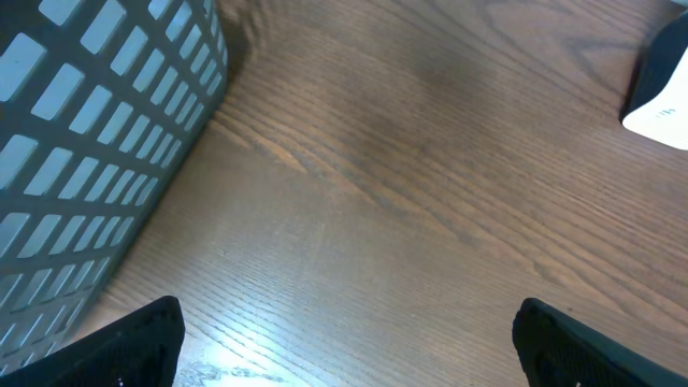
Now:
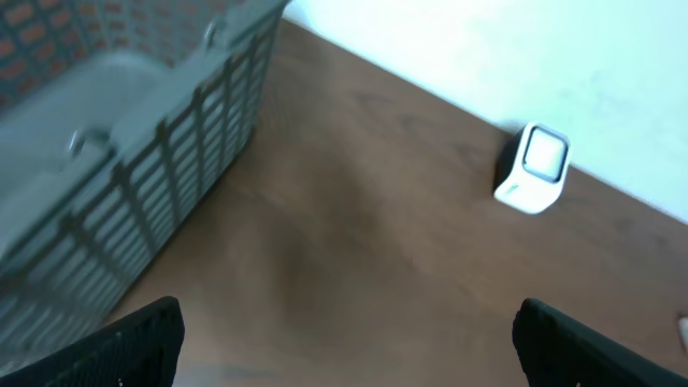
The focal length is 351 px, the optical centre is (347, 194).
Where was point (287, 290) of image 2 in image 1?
[294, 275]
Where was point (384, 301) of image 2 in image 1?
[425, 289]
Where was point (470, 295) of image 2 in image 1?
[555, 279]
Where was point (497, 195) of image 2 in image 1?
[628, 122]
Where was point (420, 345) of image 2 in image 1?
[471, 347]
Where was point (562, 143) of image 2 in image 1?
out of view
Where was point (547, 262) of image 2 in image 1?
out of view
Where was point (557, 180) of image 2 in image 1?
out of view
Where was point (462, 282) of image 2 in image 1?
[546, 261]
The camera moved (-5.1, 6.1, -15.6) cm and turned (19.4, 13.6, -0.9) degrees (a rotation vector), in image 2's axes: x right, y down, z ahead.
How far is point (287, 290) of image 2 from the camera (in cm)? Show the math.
Same point in image 1: (294, 275)
Lens distortion: small
With the camera's turn undone = (294, 275) rotated by (-19.4, -13.6, 0.9) degrees = (184, 428)
Disparity in y = 428 - 290 = 138 px
Pixels from centre = 428 - 194 = 234 px
Depth = (focal length * move down - pixels from centre * move ahead) / disparity = (351 * 6.1 - 234 * (-15.6)) / 138 = (2141.1 - (-3650.4)) / 138 = 5791.5 / 138 = 42.0 cm
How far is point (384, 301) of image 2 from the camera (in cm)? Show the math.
Same point in image 1: (425, 289)
Lens distortion: small
With the camera's turn undone = (425, 289) rotated by (-19.4, -13.6, 0.9) degrees = (343, 432)
Disparity in y = 432 - 301 = 131 px
Pixels from centre = 432 - 194 = 238 px
Depth = (focal length * move down - pixels from centre * move ahead) / disparity = (351 * 6.1 - 238 * (-15.6)) / 131 = (2141.1 - (-3712.8)) / 131 = 5853.9 / 131 = 44.7 cm
